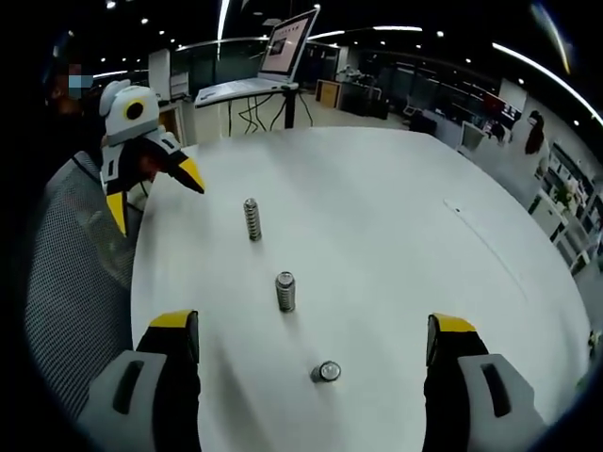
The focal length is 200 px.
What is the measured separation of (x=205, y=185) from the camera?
328 mm

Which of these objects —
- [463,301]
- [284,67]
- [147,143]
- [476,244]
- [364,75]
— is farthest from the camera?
[364,75]

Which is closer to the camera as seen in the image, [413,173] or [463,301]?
[463,301]

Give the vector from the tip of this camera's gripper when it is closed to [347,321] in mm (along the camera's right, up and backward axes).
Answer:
(34, -31, -57)

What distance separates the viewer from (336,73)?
11.604ft

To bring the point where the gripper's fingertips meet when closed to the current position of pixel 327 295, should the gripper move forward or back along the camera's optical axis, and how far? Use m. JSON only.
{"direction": "forward", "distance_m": 0.077}

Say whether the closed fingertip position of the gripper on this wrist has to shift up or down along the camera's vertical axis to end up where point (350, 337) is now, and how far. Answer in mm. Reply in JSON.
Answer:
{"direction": "down", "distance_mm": 43}

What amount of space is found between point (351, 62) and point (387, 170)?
5.076 metres

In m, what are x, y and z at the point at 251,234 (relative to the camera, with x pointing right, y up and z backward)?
(-0.072, -0.007, -0.243)

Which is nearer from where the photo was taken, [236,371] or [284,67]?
[236,371]

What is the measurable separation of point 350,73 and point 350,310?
4923 mm

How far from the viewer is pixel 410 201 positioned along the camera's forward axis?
346 millimetres

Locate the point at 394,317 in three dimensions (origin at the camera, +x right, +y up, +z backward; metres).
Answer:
(0.092, -0.095, -0.187)

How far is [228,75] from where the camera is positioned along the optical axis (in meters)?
3.613

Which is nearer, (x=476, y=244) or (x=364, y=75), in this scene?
(x=476, y=244)

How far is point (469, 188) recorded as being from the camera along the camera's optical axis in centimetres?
45.1

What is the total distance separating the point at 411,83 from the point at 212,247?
5112 millimetres

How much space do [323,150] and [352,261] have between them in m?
0.332

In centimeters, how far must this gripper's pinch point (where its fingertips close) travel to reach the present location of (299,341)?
5.9

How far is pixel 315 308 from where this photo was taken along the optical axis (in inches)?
7.52

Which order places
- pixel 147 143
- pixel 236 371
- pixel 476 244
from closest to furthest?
pixel 236 371 → pixel 147 143 → pixel 476 244

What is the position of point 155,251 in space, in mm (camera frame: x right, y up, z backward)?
(-210, -31, -214)

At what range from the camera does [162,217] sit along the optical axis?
0.855 ft

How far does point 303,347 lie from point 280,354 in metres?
0.023

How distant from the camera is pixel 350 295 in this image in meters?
0.205

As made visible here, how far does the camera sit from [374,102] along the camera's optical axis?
362.4cm

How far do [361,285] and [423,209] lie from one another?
22.2cm
